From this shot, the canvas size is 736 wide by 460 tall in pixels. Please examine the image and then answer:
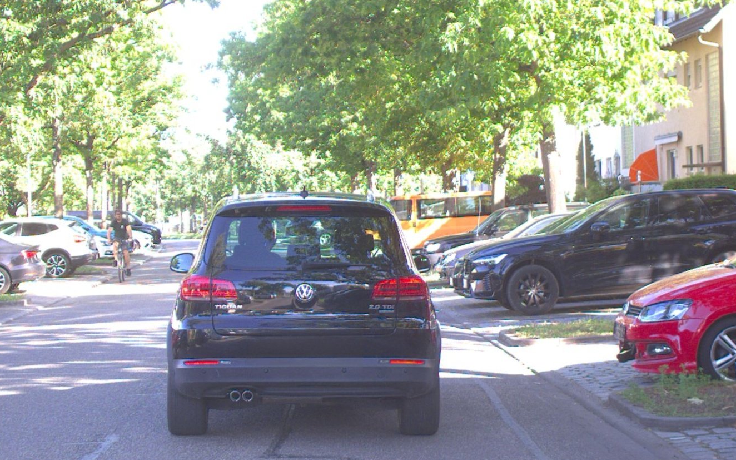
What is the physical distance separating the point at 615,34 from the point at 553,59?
129cm

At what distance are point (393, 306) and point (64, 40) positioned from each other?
38817 millimetres

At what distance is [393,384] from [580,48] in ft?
87.3

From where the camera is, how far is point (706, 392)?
14387 millimetres

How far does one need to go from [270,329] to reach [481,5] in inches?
1146

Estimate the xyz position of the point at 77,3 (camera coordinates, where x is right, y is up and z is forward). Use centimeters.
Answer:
(-676, 525, 4433)

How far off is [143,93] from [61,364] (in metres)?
44.8

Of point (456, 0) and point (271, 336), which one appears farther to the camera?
point (456, 0)

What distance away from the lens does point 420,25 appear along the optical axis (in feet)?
138

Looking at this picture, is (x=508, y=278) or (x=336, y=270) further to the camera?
(x=508, y=278)

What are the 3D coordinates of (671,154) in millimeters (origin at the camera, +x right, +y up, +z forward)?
(10752, 2661, 67659)

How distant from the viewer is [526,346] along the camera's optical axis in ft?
72.8

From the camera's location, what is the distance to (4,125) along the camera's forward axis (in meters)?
44.6

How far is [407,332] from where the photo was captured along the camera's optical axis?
11895mm

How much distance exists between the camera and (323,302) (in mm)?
11818

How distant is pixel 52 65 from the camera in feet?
174

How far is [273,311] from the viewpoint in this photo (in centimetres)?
1187

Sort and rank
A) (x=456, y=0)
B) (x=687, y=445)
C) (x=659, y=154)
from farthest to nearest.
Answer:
1. (x=659, y=154)
2. (x=456, y=0)
3. (x=687, y=445)

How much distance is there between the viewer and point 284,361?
11800 mm

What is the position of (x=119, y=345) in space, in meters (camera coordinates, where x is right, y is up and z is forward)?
(-3.15, -1.45, 24.11)

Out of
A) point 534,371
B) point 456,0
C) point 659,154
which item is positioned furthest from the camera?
point 659,154

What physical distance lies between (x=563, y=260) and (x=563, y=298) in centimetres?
63
